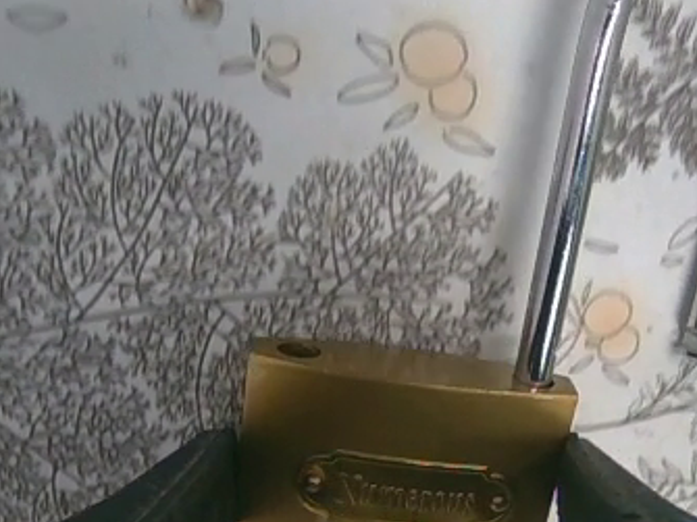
Pixel x=263, y=502 is at a depth of 13.8 cm.
Pixel x=392, y=329 is at a depth of 14.9 cm.
Pixel x=369, y=350 is at a depth of 14.4 cm.
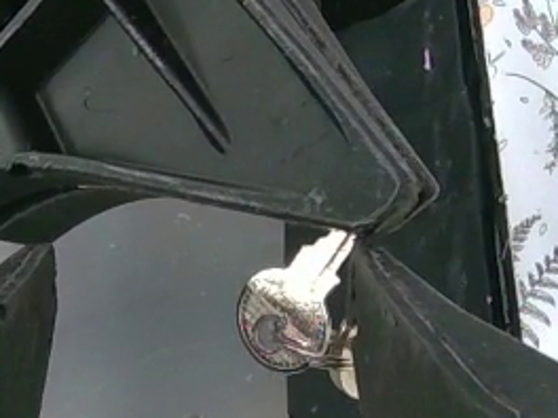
Pixel x=506, y=290 is at a depth of 35.4 cm.
Pixel x=535, y=121 is at a depth of 36.0 cm.
Pixel x=77, y=193 is at a depth of 19.2 cm.
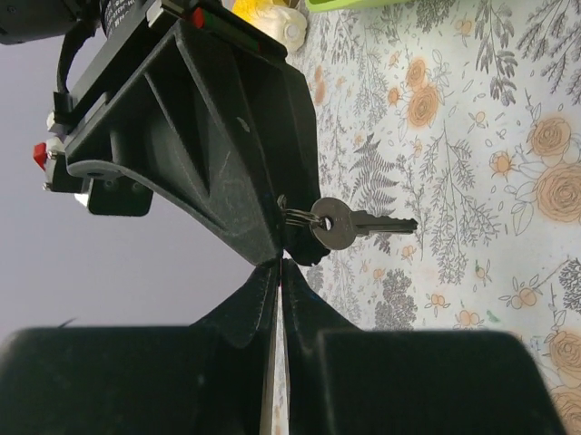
Pixel x=270, y=236 is at a depth of 11.0 cm.
Pixel x=156, y=228 is at a depth of 72.9 cm.
Pixel x=483, y=205 is at a depth of 29.4 cm.
